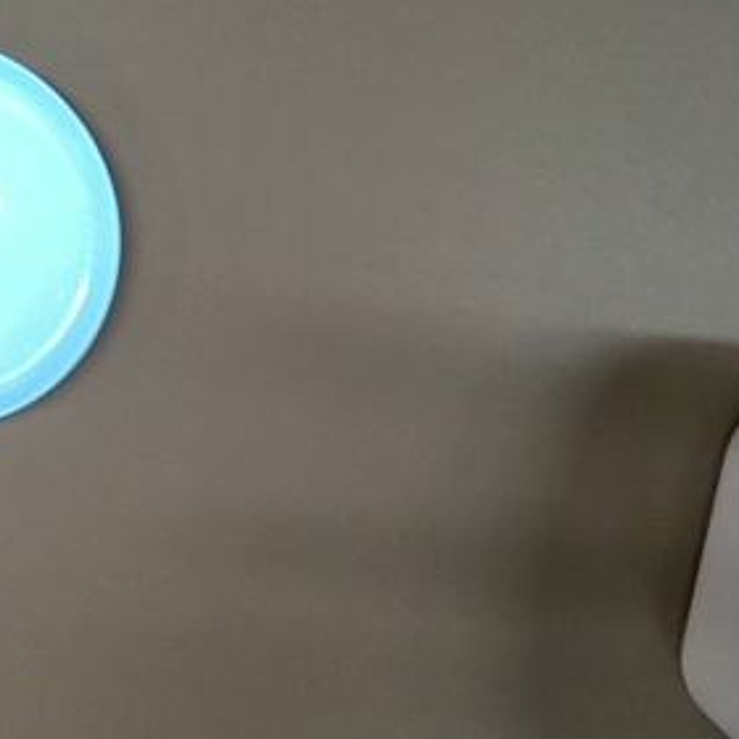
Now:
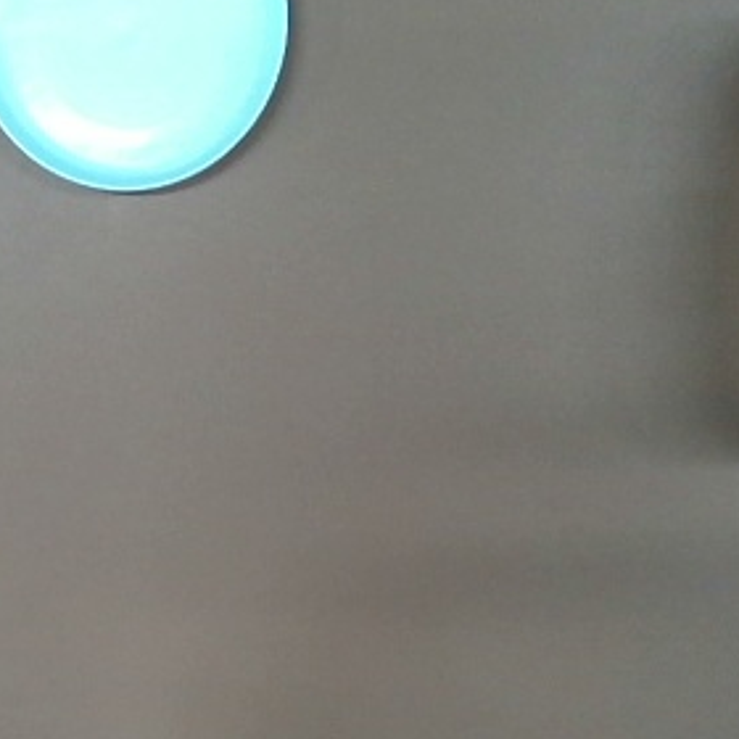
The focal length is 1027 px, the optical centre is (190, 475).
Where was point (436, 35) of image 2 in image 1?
[283, 298]
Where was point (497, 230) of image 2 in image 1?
[324, 514]
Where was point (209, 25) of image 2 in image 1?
[28, 249]
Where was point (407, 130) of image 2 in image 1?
[240, 395]
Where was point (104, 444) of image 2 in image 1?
out of view
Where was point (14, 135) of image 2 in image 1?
out of view
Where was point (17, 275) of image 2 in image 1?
out of view
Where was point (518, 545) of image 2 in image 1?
out of view
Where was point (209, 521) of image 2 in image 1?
out of view
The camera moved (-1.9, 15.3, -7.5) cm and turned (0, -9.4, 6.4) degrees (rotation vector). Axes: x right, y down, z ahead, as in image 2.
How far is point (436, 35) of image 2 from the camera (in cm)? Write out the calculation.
Match in image 1: (283, 298)
Lens distortion: small
With the camera's turn undone = (283, 298) rotated by (0, 9.4, -6.4) degrees = (435, 274)
Shift in y = 274 - 35 = 239 px
Pixels from centre = 274 - 475 = -201 px
Depth = (focal length * move down - pixels from centre * move ahead) / shift = (1027 * 15.3 - (-201) * (-7.5)) / 239 = (15713.1 - 1507.5) / 239 = 14205.6 / 239 = 59.4 cm
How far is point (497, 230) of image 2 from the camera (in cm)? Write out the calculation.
Match in image 1: (324, 514)
Lens distortion: small
With the camera's turn undone = (324, 514) rotated by (0, 9.4, -6.4) degrees = (504, 490)
Shift in y = 490 - 230 = 260 px
Pixels from centre = 490 - 475 = 15 px
Depth = (focal length * move down - pixels from centre * move ahead) / shift = (1027 * 15.3 - 15 * (-7.5)) / 260 = (15713.1 - (-112.5)) / 260 = 15825.6 / 260 = 60.9 cm
